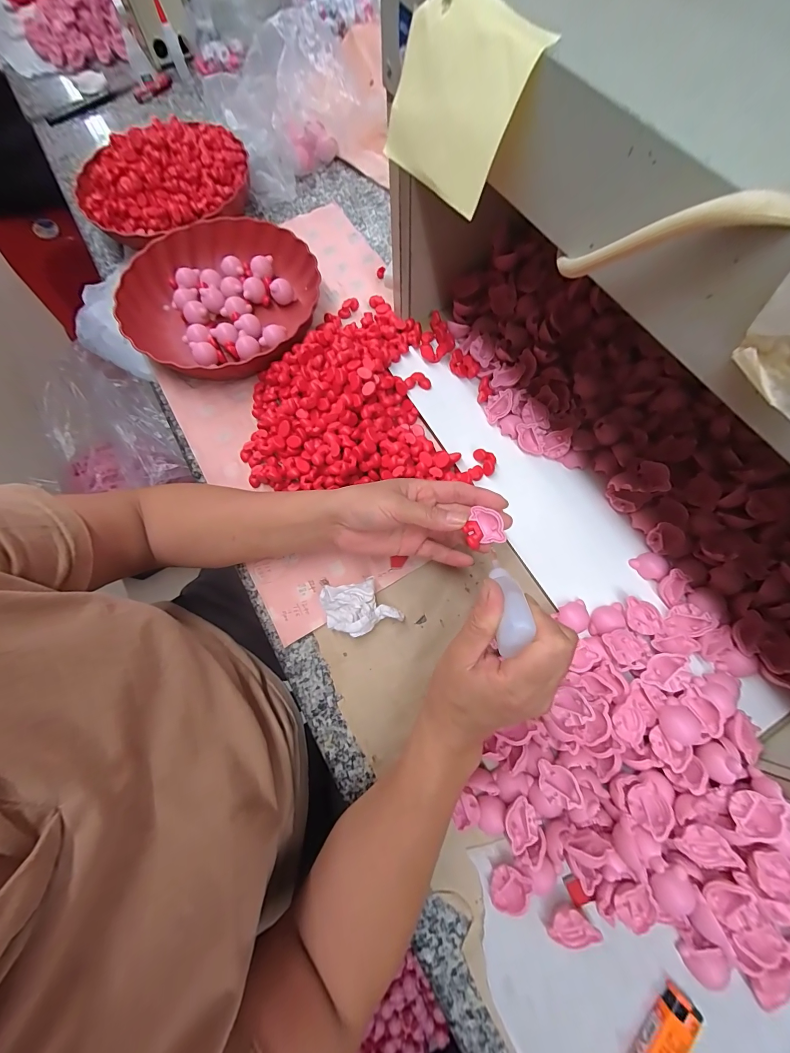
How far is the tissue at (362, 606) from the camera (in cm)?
34.7
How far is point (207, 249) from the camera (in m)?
0.43
